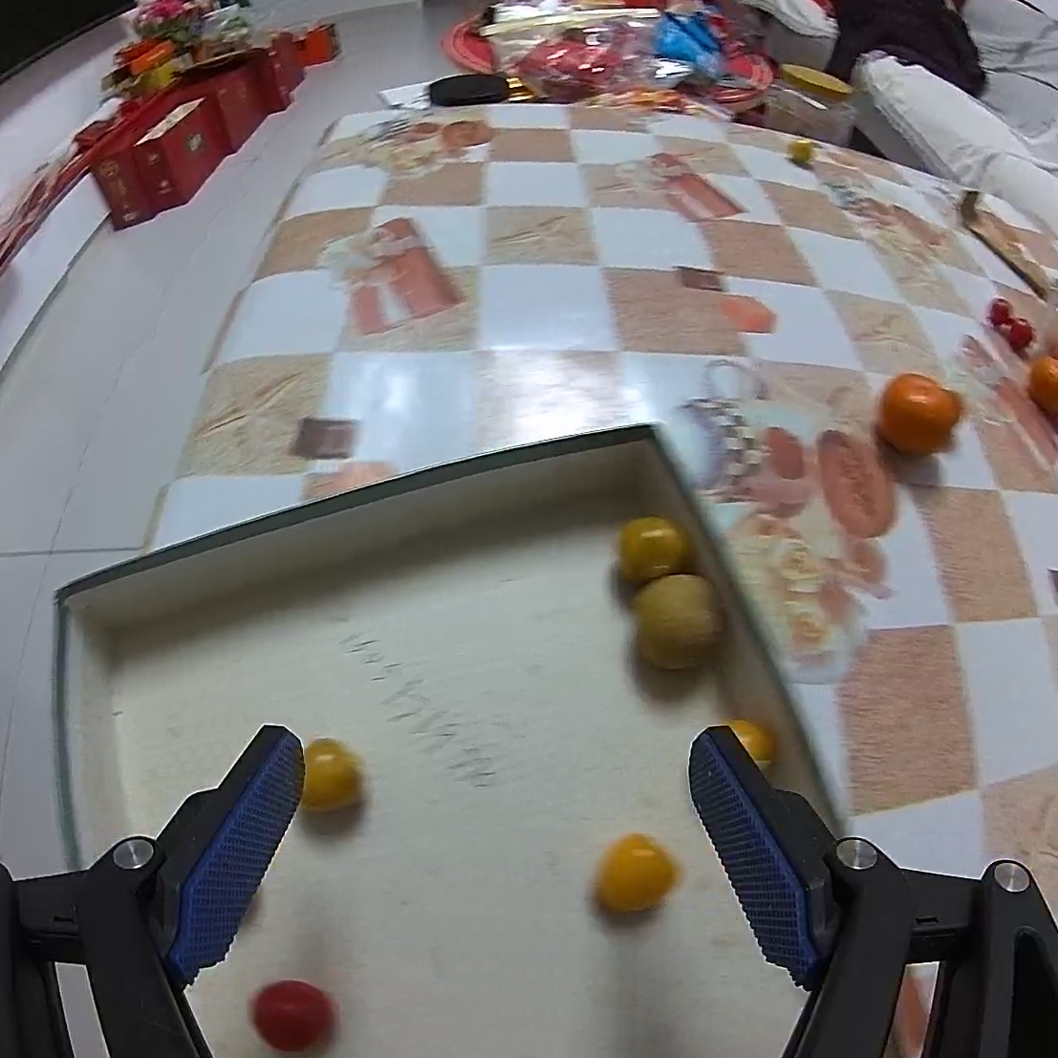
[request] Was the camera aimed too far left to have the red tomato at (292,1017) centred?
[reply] no
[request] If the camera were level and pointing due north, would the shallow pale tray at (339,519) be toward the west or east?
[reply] west
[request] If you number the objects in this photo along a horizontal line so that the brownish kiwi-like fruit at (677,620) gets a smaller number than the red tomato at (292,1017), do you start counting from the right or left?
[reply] right
